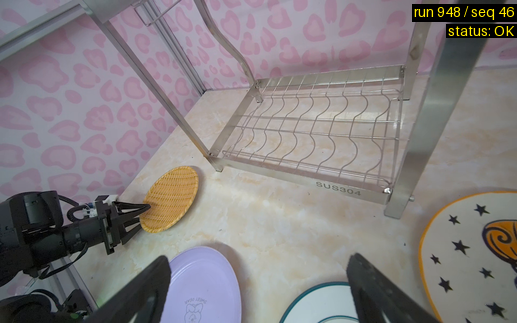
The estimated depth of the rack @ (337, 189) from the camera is 28.2 cm.
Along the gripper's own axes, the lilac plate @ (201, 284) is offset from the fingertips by 9.7 cm to the left, 24.4 cm down and 13.7 cm forward.
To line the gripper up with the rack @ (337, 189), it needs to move 13.0 cm to the right.
